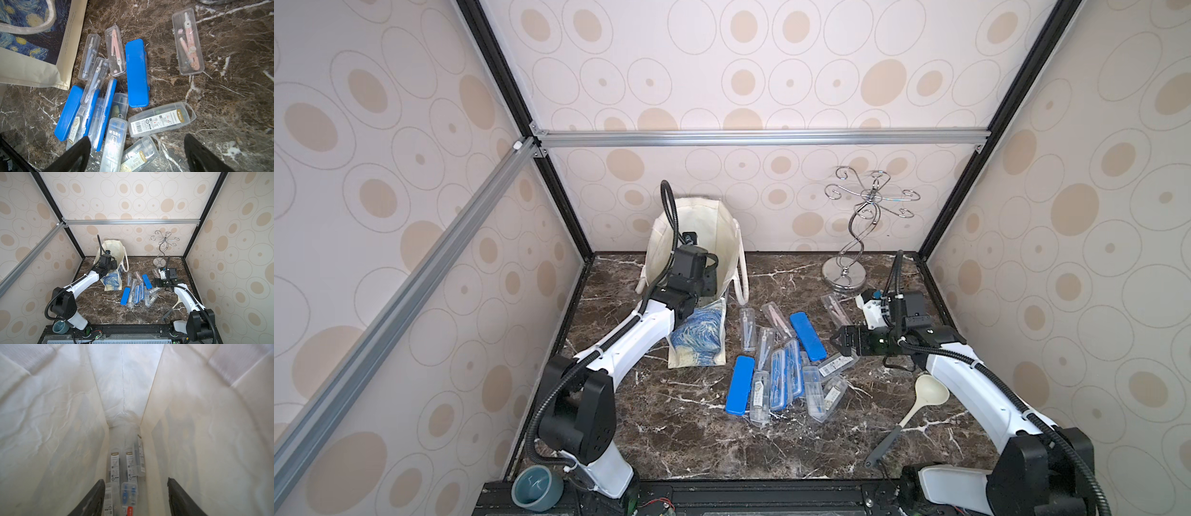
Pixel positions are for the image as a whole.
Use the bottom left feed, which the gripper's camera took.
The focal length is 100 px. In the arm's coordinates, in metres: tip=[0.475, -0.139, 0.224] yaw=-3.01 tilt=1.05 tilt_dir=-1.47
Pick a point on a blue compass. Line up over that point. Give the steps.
Blue compass: pixel (129, 493)
Spot straight below the gripper: (132, 492)
Error right in the picture ~ -0.007 m
Error up in the picture ~ 0.000 m
Picture right, in the arm's axes = (cos(yaw), sin(yaw)) = (cos(-3.01), sin(-3.01)) = (-0.991, -0.131)
Picture up, in the arm's axes = (-sin(yaw), cos(yaw)) = (0.131, -0.991)
Move = error right * picture right + error up * picture up = -0.007 * (-0.991, -0.131) + 0.000 * (0.131, -0.991) = (0.007, 0.001) m
Goal = tip + move = (0.475, -0.139) + (0.007, 0.001) = (0.482, -0.138) m
Length of the move = sqrt(0.007**2 + 0.001**2) = 0.007 m
Lined up before moving (within 0.02 m)? 0.007 < 0.02, so yes
